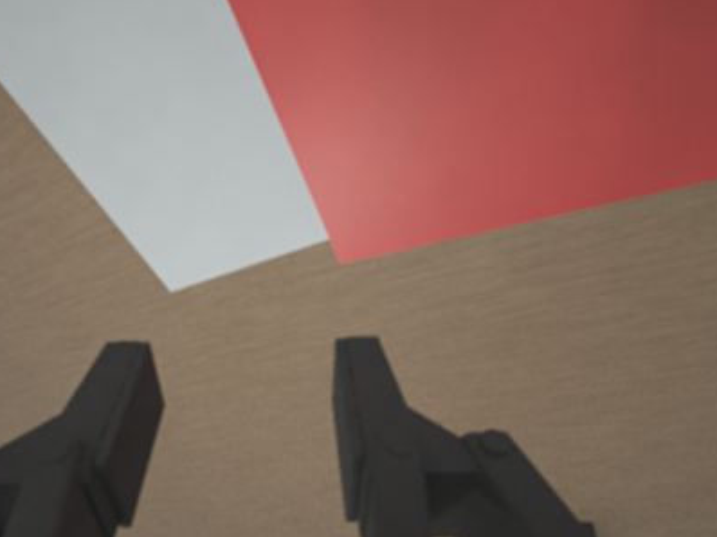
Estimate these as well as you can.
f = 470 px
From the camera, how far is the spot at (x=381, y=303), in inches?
about 61.0 inches
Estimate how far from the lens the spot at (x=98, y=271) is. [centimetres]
about 159.2 centimetres
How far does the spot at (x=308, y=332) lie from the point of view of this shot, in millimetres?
about 1663 millimetres
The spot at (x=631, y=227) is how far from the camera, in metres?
about 1.317 metres
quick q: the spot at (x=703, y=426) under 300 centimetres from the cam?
yep
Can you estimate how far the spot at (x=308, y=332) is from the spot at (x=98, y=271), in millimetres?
about 801 millimetres
